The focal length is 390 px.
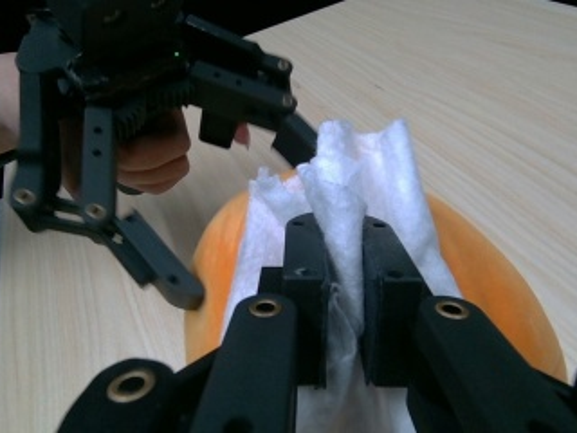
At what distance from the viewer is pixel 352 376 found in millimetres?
82

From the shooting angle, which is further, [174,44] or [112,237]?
[174,44]

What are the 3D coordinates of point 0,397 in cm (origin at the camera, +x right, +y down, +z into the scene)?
(-15.4, 9.7, 21.1)

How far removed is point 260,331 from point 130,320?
0.195 m

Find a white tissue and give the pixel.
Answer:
(356,181)

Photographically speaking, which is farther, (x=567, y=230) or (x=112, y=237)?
(x=567, y=230)

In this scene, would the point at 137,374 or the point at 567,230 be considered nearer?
the point at 137,374

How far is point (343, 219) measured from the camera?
0.095m

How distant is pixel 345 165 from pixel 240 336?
78mm

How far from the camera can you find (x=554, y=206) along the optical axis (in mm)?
237

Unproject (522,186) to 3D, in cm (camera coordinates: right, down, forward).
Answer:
(15.3, -1.9, 25.2)

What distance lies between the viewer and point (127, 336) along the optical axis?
22.4 centimetres

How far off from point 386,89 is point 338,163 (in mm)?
269

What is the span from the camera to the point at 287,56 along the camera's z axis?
1.461ft

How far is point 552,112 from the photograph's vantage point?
0.984 ft

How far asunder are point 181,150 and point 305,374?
6.11 inches

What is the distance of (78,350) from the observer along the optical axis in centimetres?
22.2

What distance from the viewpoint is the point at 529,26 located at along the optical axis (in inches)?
16.01
